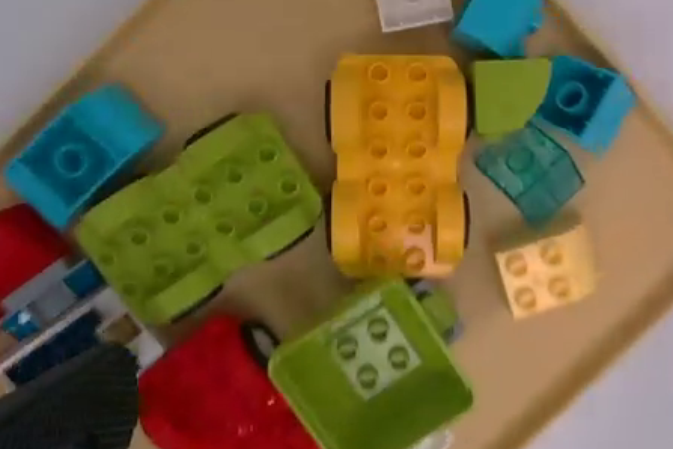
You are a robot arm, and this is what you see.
Suppose the image is mirrored top-to-bottom; is the teal block at (x=83, y=154) then positioned higher in it than the green block at (x=375, y=371)? -> no
Calling sorted(objects, key=lambda o: o.y) on pixel coordinates with y pointing down, which is first, the pale yellow brick at (x=547, y=270) or the green block at (x=375, y=371)? -> the pale yellow brick
Of the two sideways gaps around the teal block at (x=83, y=154), is the gap to the left border the larger one? -> no
If the gripper were directly over the green block at (x=375, y=371) but should be over the teal block at (x=83, y=154), which way should it shift to correct the error, right or left? -> left
To move the view from the green block at (x=375, y=371) over to the pale yellow brick at (x=547, y=270), should the camera pan right or left? -> right
In a coordinate system for this image where y increases upward, would the teal block at (x=83, y=154) get a higher y value than the pale yellow brick at (x=547, y=270)? -> yes
